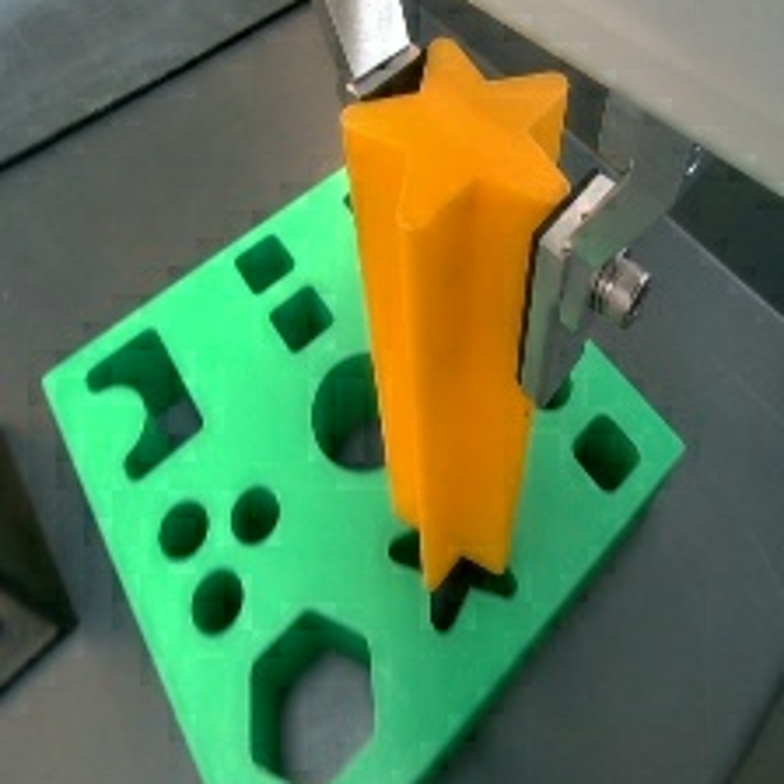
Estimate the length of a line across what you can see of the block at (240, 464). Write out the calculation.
Actual size ~ 24.4 cm
Endpoints: (88, 346), (510, 675)
Size in the image = sqrt((510 - 88)**2 + (675 - 346)**2) = 535 px
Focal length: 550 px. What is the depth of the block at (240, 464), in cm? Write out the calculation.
Depth = focal length * actual size / size in the image = 550 * 24.4 / 535 = 25.1 cm
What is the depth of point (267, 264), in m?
0.326
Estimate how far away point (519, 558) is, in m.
0.240
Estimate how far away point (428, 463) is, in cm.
16.5
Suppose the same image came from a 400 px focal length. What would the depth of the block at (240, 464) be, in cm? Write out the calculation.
Depth = focal length * actual size / size in the image = 400 * 24.4 / 535 = 18.2 cm
